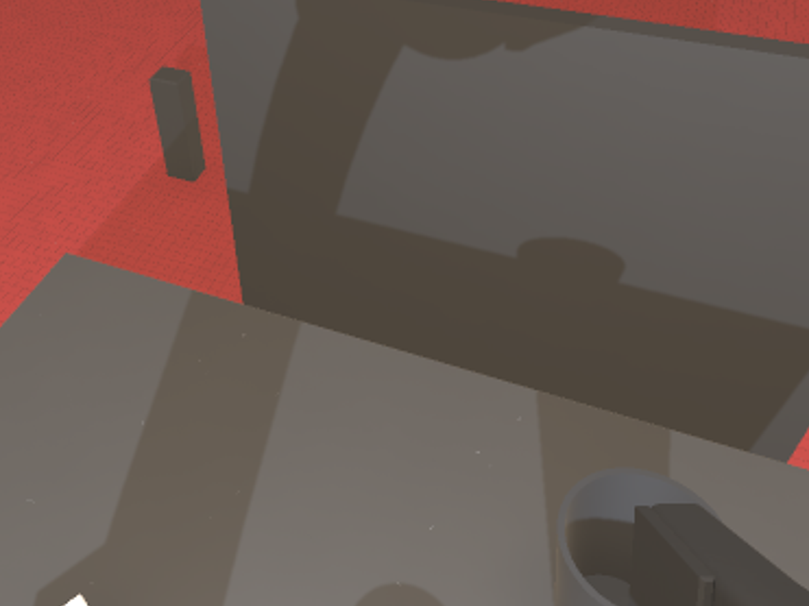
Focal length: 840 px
**Question:** Hey, is the cup within 850 millimeters of your fingertips right now? Answer yes or no.
**Answer:** Yes

**Question:** 500 millimeters forward along the gripper axis — would that still leave it short of the spot at pixel (64, 537)? Answer yes or no.
**Answer:** No

**Question:** In gripper-forward terms, how far away is the spot at pixel (624, 541) from the tips?
**Answer:** 259 millimeters

